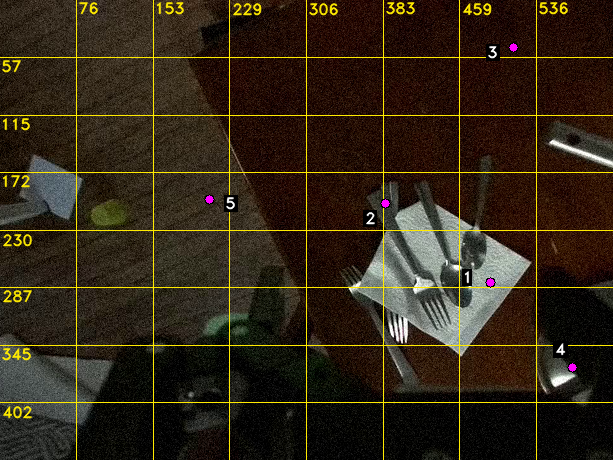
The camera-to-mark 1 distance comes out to 55.7 cm.
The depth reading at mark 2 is 55.9 cm.
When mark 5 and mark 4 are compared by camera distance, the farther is mark 5.
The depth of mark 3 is 50.9 cm.
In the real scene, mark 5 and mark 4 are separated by 134.4 cm, point to point.
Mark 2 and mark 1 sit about 15.9 cm from each other.
